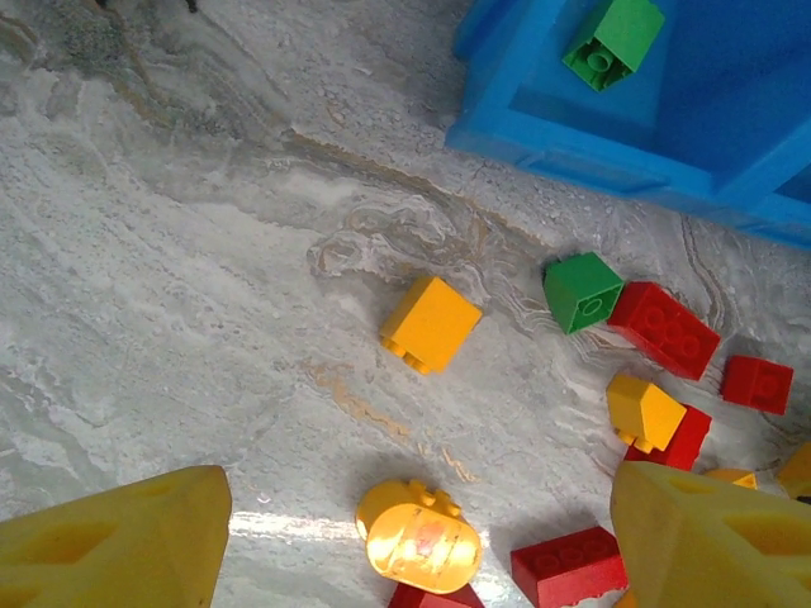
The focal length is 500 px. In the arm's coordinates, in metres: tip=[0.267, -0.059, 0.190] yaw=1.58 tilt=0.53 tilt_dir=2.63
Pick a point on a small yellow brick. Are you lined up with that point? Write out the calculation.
Small yellow brick: at (432, 319)
Spot straight below the gripper: (325, 373)
Offset right in the image ~ 0.049 m
Offset up in the image ~ 0.029 m
Image right, in the arm's axes = (cos(yaw), sin(yaw)) = (cos(1.58), sin(1.58)) = (-0.009, 1.000)
Image up, in the arm's axes = (-sin(yaw), cos(yaw)) = (-1.000, -0.009)
Move = offset right * image right + offset up * image up = 0.049 * (-0.009, 1.000) + 0.029 * (-1.000, -0.009) = (-0.029, 0.049) m
Target = tip + move = (0.267, -0.059) + (-0.029, 0.049) = (0.238, -0.010) m
Length of the move = sqrt((-0.029)**2 + 0.049**2) = 0.057 m
Lined up (within 0.02 m)? 0.057 >= 0.02, so no
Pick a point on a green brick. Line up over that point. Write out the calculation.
Green brick: at (581, 285)
Spot straight below the gripper: (325, 373)
Offset right in the image ~ 0.137 m
Offset up in the image ~ 0.046 m
Image right, in the arm's axes = (cos(yaw), sin(yaw)) = (cos(1.58), sin(1.58)) = (-0.009, 1.000)
Image up, in the arm's axes = (-sin(yaw), cos(yaw)) = (-1.000, -0.009)
Move = offset right * image right + offset up * image up = 0.137 * (-0.009, 1.000) + 0.046 * (-1.000, -0.009) = (-0.047, 0.137) m
Target = tip + move = (0.267, -0.059) + (-0.047, 0.137) = (0.220, 0.078) m
Length of the move = sqrt((-0.047)**2 + 0.137**2) = 0.145 m
Already lined up (within 0.02 m)? 0.145 >= 0.02, so no
